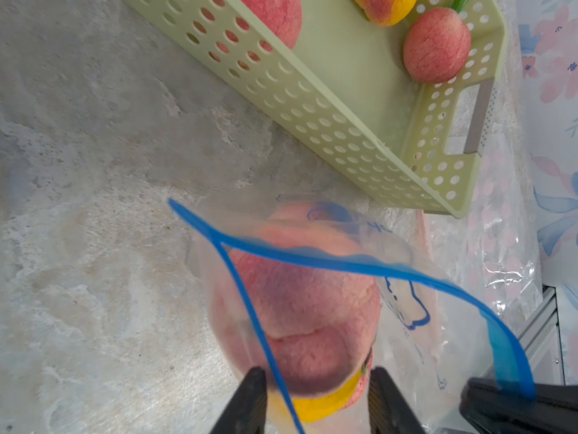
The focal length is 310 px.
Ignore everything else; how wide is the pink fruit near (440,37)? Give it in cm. about 6.3 centimetres
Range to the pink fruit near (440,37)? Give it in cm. about 30.1 centimetres
